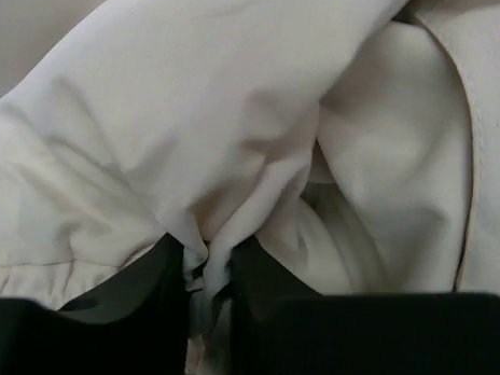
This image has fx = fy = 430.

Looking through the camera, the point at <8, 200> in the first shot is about 0.129 m away.
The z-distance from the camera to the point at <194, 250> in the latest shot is 0.111 m.
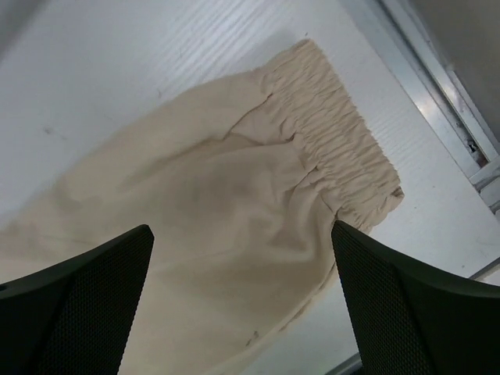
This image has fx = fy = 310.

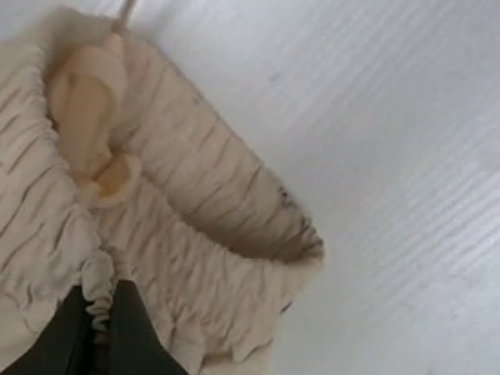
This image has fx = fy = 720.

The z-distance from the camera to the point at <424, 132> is 0.247 m.
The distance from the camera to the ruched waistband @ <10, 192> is 0.173 m.
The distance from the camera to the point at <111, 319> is 0.117 m.
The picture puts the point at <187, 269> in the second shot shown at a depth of 0.275 m.
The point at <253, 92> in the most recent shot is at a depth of 0.245 m.
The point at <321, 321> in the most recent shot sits 0.266 m from the camera.
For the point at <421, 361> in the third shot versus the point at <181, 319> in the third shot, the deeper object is the point at <421, 361> in the third shot.
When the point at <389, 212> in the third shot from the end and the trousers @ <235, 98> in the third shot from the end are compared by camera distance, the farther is the point at <389, 212> in the third shot from the end.
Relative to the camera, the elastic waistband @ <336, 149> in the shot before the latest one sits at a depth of 0.247 m.
